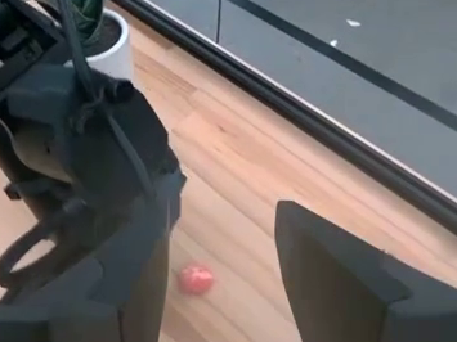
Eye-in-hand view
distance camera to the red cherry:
39.0 cm.
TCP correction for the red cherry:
Left by 0.4 cm, down by 20.1 cm.
